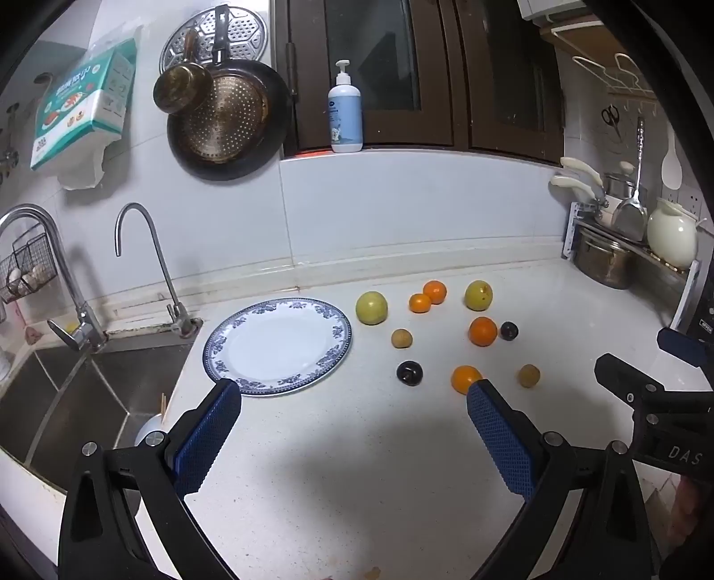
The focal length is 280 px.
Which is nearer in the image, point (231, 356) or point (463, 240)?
point (231, 356)

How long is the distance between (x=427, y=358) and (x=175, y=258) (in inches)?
19.66

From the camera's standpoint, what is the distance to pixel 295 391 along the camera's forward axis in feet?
0.99

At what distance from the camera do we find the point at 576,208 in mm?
512

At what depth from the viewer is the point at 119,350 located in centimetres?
40.5

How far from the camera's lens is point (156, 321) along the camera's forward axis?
1.524ft

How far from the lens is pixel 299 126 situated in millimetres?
448

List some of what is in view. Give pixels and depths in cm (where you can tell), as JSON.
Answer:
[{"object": "steel sink", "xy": [67, 401]}, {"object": "blue-rimmed white china plate", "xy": [277, 345], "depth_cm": 37.4}]

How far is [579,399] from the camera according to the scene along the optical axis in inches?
9.33

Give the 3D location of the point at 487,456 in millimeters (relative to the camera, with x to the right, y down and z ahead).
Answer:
(128, 146, 208)

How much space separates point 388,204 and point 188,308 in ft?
1.49

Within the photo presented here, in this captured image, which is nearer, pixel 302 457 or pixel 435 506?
pixel 435 506

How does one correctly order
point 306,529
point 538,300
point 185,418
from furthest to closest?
1. point 538,300
2. point 306,529
3. point 185,418

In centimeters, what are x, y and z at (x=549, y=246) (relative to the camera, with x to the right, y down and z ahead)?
(52.2, -15.2, 58.6)

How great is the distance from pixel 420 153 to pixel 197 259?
47.8cm

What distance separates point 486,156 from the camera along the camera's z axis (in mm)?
470

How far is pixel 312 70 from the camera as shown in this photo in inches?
15.30

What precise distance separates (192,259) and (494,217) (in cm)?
65.0
